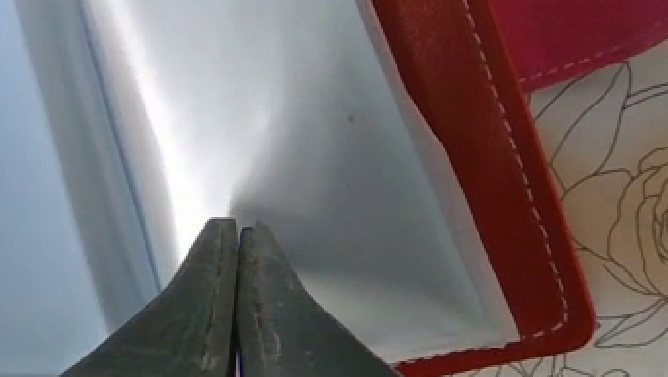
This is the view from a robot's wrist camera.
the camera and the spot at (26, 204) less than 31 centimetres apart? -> Yes.
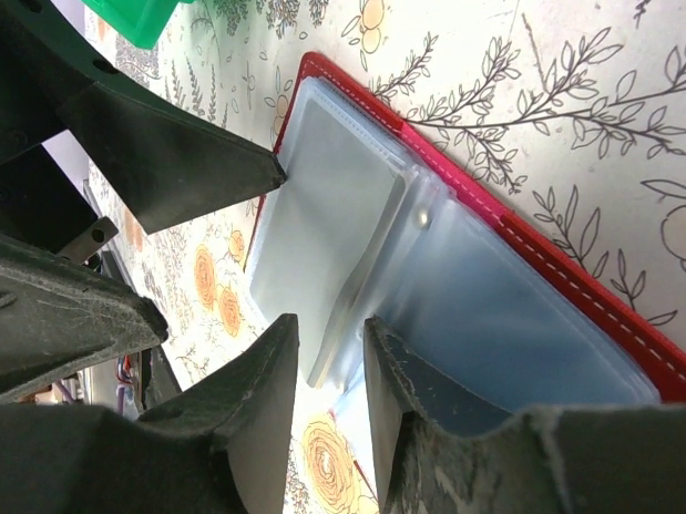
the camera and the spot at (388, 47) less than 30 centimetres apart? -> Yes.
